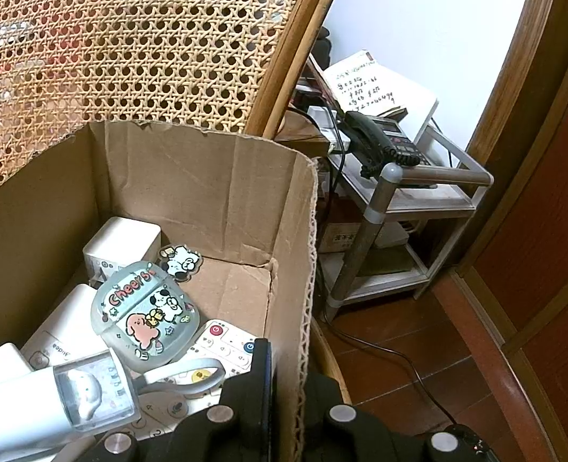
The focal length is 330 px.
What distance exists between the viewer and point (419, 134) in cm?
78.6

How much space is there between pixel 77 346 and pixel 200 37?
246mm

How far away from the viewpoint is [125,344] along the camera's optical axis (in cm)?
15.3

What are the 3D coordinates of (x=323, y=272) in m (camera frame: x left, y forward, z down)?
(-0.096, 0.784, 0.100)

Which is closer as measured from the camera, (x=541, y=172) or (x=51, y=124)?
(x=51, y=124)

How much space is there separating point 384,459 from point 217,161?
192 millimetres

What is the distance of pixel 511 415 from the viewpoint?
25.51 inches

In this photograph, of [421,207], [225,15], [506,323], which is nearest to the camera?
[225,15]

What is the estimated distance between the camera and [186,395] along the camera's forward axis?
15.3cm

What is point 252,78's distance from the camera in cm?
24.6

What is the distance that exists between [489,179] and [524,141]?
0.244m

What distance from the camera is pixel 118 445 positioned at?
0.057m

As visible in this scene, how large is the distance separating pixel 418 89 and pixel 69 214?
82.8 centimetres

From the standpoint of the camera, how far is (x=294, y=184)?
203mm

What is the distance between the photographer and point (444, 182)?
0.567 m

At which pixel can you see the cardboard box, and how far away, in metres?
(195, 177), 0.219 metres

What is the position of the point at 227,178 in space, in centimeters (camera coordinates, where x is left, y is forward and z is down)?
(3.8, 21.7, -3.5)

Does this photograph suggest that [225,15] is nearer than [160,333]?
No
